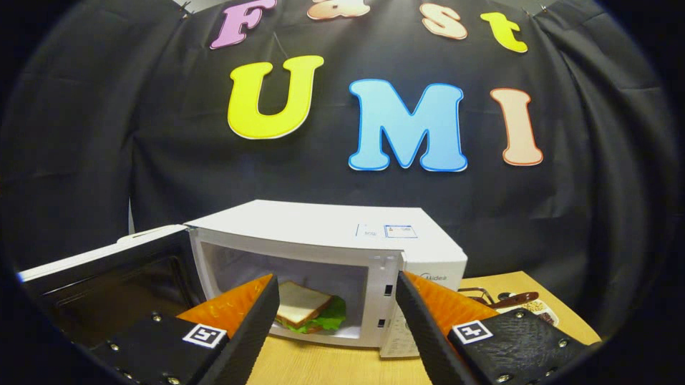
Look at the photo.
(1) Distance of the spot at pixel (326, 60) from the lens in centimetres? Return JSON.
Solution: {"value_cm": 61.1}
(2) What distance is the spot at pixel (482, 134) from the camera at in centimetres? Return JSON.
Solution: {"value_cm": 57.7}
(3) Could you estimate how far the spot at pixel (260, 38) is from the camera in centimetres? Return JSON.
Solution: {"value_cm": 61.0}
